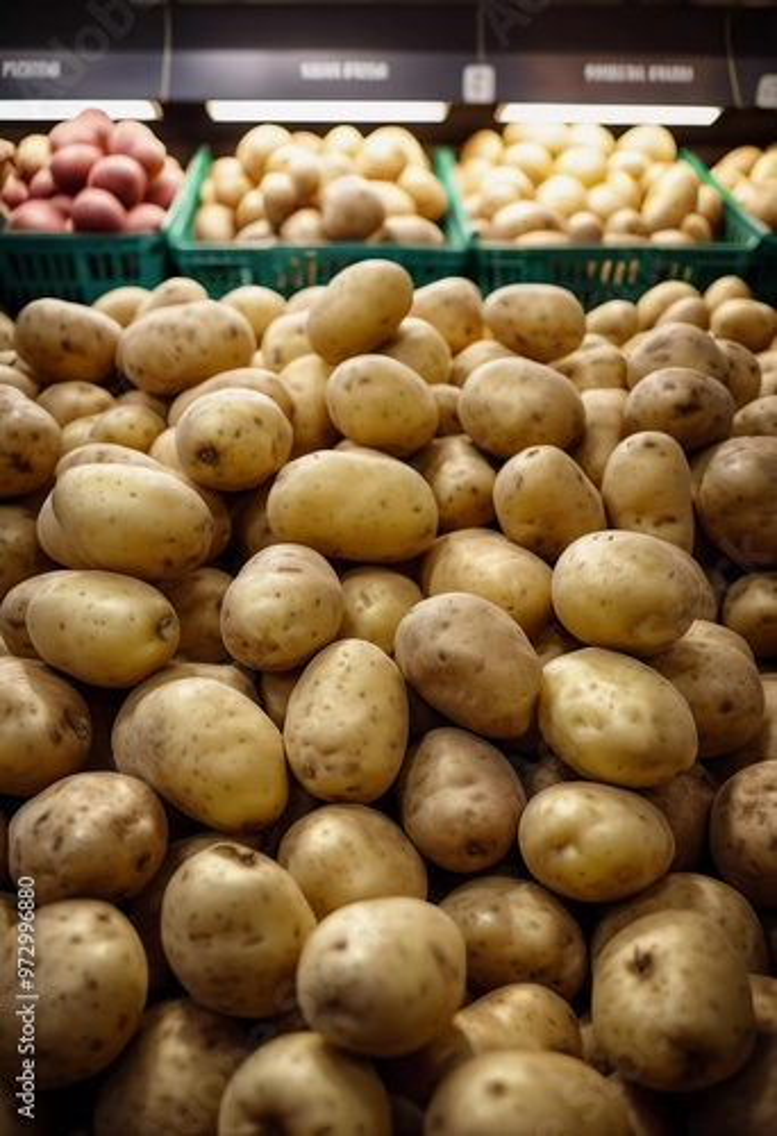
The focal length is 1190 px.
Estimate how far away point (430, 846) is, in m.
0.69
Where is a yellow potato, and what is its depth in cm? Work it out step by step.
Position in the image: (205, 750)
Edge pixels: (126, 703), (285, 805)
Apparent size = √((285 − 126)² + (805 − 703)²) = 189 px
Real size ≈ 10.8 cm
Depth = focal length × real size / apparent size = 1190 × 10.8 / 189 = 68.0 cm
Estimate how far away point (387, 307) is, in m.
0.84
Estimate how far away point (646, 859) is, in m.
0.67
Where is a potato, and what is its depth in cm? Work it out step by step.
Position in the image: (673, 1003)
Edge pixels: (650, 914), (696, 1089)
Apparent size = √((696 − 650)² + (1089 − 914)²) = 181 px
Real size ≈ 9.4 cm
Depth = focal length × real size / apparent size = 1190 × 9.4 / 181 = 61.8 cm
